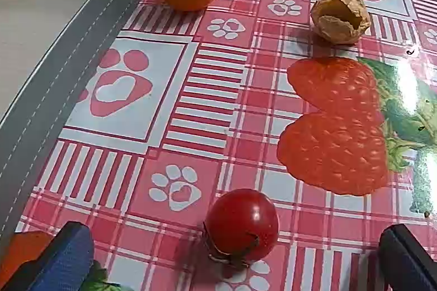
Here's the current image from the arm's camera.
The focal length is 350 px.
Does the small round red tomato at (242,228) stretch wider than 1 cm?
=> yes
